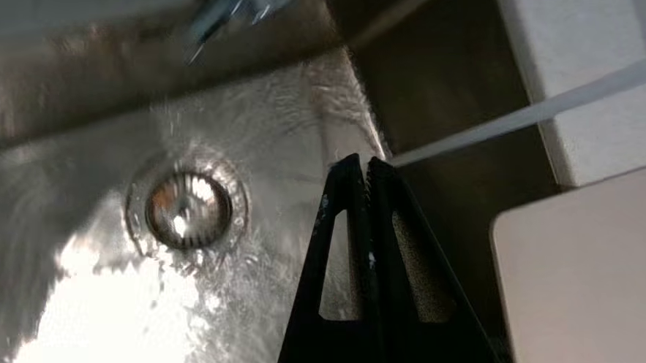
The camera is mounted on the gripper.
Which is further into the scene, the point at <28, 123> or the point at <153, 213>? point at <153, 213>
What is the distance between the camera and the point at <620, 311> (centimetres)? 40.5
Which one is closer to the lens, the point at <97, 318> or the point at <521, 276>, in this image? point at <521, 276>
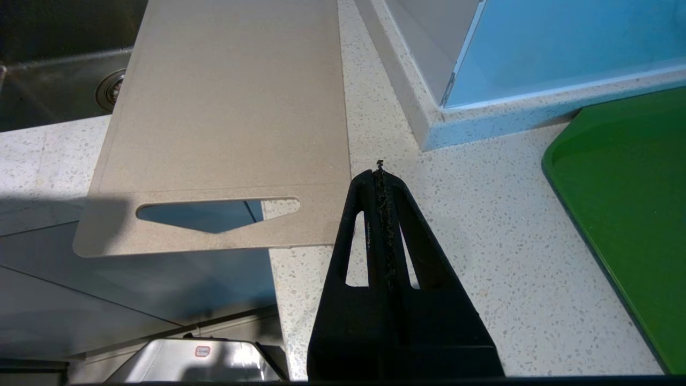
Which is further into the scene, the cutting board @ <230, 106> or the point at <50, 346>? point at <50, 346>
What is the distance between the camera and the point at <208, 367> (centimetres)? 82.2
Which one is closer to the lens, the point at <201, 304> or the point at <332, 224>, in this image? point at <332, 224>
